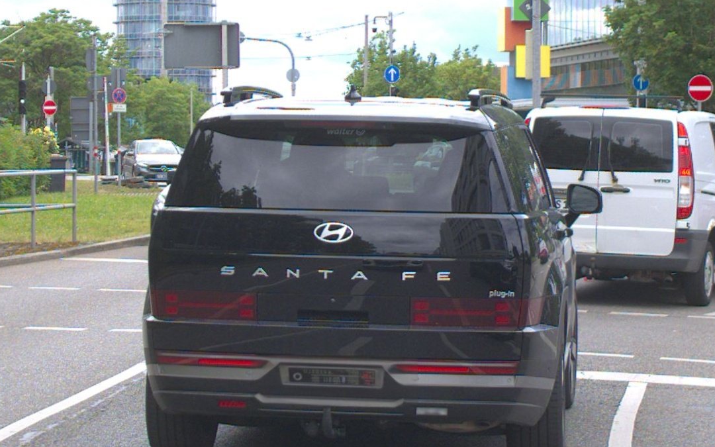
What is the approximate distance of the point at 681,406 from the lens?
45.1 feet

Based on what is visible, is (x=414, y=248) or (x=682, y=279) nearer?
(x=414, y=248)

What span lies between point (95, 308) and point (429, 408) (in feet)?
35.4

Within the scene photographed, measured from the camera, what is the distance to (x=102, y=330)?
17.7 metres

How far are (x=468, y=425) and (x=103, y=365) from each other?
6179mm

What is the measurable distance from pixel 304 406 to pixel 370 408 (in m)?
0.28

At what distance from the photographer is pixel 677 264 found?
20.9m

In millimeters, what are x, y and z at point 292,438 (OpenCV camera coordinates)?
(-278, 911, 9716)

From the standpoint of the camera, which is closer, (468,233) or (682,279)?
(468,233)

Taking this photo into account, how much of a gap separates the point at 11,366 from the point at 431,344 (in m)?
6.24

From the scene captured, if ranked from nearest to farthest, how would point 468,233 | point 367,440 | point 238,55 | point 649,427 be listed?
point 468,233
point 367,440
point 649,427
point 238,55

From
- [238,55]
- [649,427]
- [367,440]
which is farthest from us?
[238,55]

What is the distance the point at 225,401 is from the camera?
9.27 metres

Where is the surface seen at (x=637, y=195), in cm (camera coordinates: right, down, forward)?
(259, -25, 2107)

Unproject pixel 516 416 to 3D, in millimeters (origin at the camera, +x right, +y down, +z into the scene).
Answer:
(632, 766, 9099)

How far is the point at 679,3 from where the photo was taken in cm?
7337

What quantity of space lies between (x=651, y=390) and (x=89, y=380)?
11.7ft

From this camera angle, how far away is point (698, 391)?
14.5 m

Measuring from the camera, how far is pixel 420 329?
9068 millimetres

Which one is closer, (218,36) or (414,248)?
(414,248)

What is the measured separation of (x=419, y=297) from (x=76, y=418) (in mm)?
3476

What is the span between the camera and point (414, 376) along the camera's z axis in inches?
362

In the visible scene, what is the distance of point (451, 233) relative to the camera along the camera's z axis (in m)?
9.11
